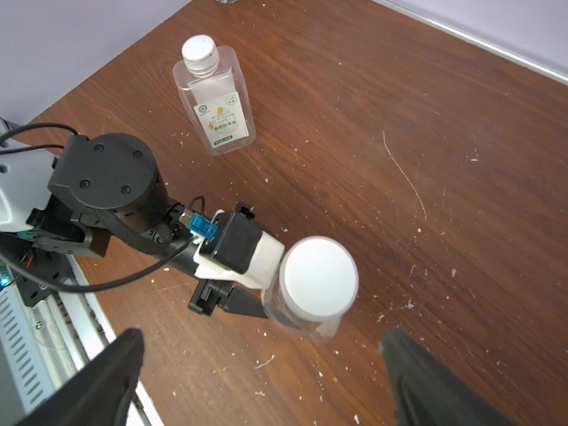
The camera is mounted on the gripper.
Relative to the gripper, the white ribbed bottle cap at (198, 49) is on the left.
In the wrist camera image, the vertical offset of the white ribbed bottle cap at (198, 49) from the gripper's pointing line is 3.6 in up.
The white ribbed bottle cap at (198, 49) sits 11.9 in from the camera.
